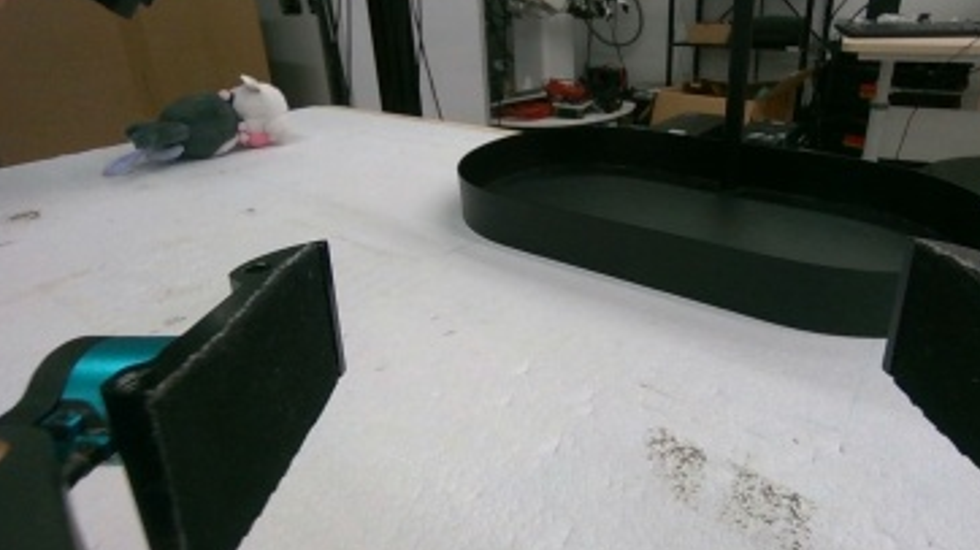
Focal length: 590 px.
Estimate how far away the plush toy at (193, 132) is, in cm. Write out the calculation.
True size ≈ 5.0 cm
Endpoints: (187, 99), (199, 157)
Size in the image = √((199 − 187)² + (157 − 99)²) = 59 px
Distance from the camera = focal length × true size ÷ size in the image = 590 × 5.0 ÷ 59 = 50.0 cm
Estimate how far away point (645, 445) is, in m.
0.18
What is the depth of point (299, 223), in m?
0.37
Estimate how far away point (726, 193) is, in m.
0.38
